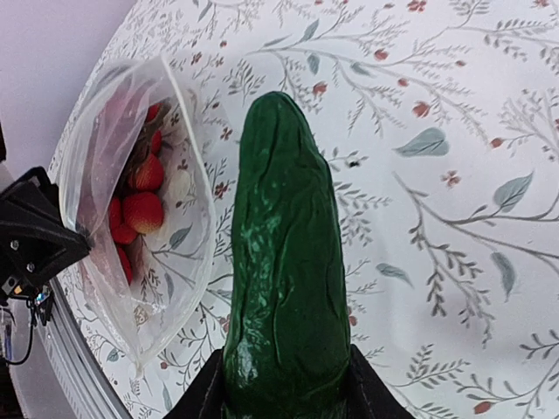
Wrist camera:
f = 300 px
What is the true 3D distance from the point at 419,356 to the point at 336,258 (inches)?

4.5 inches.

Of the point at 336,258 and the point at 419,356, is the latter farther from the camera?

Yes.

Is the point at 431,168 nearer the camera than the point at 357,161, or is it the reverse?

The point at 431,168.

Estimate the distance between the camera and the point at 115,272. I need it in inches.

6.9 inches.

Depth of the point at 417,257 from the viewer (inches)?

6.0 inches.

How far does the camera sit from the point at 465,50 (inches)?

6.2 inches.

How long would a straight line from the point at 431,168 to the point at 115,272 be (inches)?

8.3 inches.

